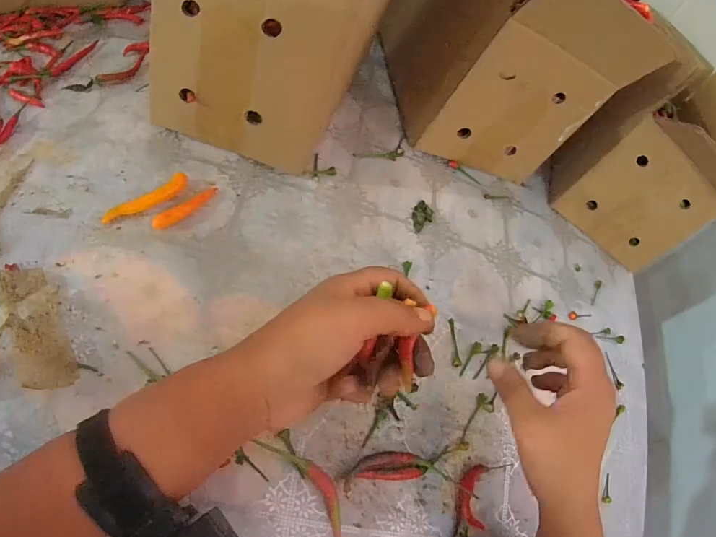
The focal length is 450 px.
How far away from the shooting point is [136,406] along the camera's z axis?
18.3cm

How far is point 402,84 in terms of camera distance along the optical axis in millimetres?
482

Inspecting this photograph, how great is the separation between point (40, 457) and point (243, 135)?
0.278m

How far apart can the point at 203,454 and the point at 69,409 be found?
4.27 inches

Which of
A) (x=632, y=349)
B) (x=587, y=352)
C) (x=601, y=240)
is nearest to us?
(x=587, y=352)

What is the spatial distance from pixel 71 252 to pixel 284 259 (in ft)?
0.532

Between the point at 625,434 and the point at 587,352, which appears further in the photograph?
the point at 625,434

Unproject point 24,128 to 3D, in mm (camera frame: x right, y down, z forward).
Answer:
(-302, -147, 313)

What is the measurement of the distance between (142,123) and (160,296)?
0.589 feet

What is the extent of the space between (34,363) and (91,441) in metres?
0.083

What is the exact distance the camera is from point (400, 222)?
395 mm

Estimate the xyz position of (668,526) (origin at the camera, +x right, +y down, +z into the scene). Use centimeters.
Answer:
(57.8, 42.6, 55.1)

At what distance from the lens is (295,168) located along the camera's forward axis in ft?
1.220

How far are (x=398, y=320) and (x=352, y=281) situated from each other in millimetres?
41

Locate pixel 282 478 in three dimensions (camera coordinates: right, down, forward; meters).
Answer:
(-0.046, 0.130, 0.252)

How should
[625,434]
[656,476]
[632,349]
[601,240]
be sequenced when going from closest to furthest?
[625,434] → [632,349] → [601,240] → [656,476]

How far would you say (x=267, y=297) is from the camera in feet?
1.011

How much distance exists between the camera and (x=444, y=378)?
1.090ft

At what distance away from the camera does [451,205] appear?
1.411 ft

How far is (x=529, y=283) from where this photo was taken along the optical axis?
0.419 metres

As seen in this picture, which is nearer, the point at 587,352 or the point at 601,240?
the point at 587,352

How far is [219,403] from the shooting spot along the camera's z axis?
192 mm

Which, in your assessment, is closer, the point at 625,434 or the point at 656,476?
the point at 625,434
